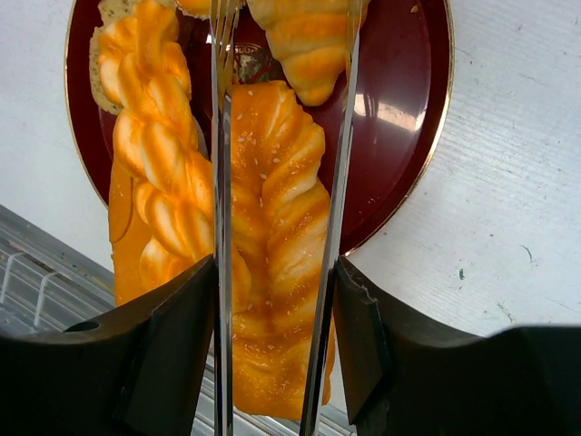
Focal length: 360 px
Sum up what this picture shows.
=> A gripper with two fork-tipped metal fingers is held over twisted, bread-like pieces and a dark red plate.
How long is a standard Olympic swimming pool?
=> 50 metres
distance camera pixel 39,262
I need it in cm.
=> 38.7 cm
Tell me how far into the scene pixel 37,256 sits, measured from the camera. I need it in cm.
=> 38.8 cm
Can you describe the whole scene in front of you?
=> Several golden-orange, bread-like pieces with twisted or ridged shapes lie on and around a dark red plate on a pale surface. Two long metal prongs with fork-like tips reach over them from black gripper parts at the bottom. Part of a wire rack shows at the lower left.
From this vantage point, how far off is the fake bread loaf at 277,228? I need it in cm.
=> 23.3 cm
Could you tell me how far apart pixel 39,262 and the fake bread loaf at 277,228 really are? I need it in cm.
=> 31.1 cm
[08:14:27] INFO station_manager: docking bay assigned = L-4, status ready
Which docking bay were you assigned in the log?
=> The assigned docking bay is L-4.
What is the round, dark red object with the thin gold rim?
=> It looks like a shiny plate.
